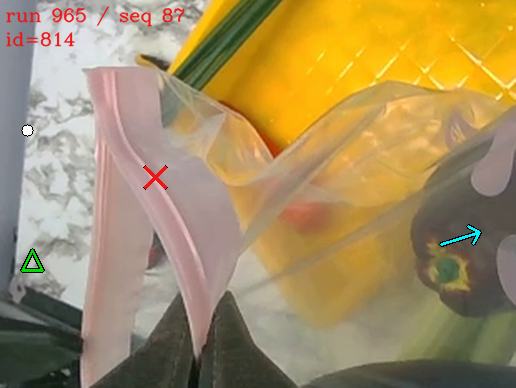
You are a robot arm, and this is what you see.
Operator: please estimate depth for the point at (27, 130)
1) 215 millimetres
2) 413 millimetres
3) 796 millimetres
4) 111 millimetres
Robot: 3
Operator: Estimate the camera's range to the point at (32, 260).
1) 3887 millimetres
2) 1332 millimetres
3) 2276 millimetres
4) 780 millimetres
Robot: 4
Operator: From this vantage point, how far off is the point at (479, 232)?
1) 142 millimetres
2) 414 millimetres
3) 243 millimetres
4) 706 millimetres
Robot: 3
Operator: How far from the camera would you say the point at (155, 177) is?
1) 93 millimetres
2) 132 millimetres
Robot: 2
